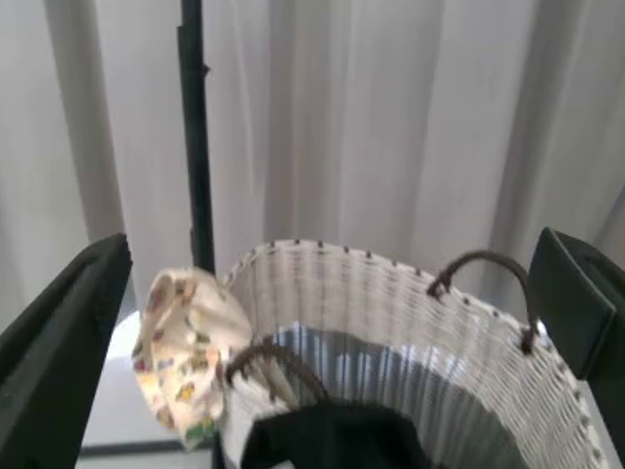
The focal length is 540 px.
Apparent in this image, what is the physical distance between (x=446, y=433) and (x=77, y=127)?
31.72 inches

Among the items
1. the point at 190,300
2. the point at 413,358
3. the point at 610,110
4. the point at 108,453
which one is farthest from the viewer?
the point at 610,110

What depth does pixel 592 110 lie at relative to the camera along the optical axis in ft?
3.80

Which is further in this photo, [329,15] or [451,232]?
[451,232]

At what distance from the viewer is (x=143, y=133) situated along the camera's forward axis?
0.95 metres

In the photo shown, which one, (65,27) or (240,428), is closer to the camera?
(240,428)

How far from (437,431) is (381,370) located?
0.390 feet

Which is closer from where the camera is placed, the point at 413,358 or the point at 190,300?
the point at 190,300

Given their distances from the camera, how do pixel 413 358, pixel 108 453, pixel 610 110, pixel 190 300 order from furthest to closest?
1. pixel 610 110
2. pixel 108 453
3. pixel 413 358
4. pixel 190 300

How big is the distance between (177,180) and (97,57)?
9.79 inches

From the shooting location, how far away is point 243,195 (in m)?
1.03

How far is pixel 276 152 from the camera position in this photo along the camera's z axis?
1019mm

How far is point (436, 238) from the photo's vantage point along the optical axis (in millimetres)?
1259

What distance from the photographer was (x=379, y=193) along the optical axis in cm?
114.7

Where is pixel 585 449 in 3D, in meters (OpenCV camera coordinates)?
(0.253, 0.200, 0.497)

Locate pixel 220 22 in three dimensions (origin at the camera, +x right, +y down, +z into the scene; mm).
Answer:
(-150, -341, 875)

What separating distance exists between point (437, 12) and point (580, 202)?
23.95 inches

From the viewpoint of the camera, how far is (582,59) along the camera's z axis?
1.09 metres

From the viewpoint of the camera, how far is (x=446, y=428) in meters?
0.77

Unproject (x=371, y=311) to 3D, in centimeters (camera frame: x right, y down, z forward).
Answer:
(8.3, 11.2, 77.5)

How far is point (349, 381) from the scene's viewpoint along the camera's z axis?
84.7 centimetres

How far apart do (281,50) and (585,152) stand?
0.72 m

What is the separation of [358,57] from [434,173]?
0.30 m
